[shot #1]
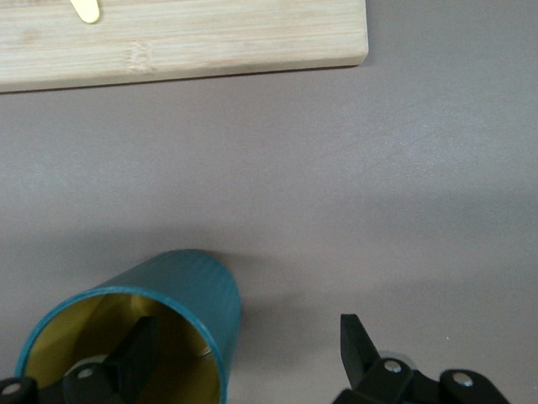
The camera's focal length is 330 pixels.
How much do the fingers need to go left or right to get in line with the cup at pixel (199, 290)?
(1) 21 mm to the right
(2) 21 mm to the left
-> (2)
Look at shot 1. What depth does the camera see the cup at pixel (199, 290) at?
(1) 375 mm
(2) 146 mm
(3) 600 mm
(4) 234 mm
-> (2)
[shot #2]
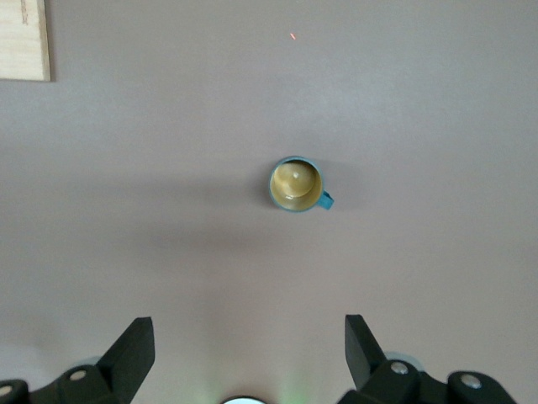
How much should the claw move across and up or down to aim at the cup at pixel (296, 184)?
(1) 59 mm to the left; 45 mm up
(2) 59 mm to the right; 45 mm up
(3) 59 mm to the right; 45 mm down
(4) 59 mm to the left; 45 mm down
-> (2)
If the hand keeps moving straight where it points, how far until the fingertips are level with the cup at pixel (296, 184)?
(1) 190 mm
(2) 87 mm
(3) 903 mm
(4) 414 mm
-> (4)
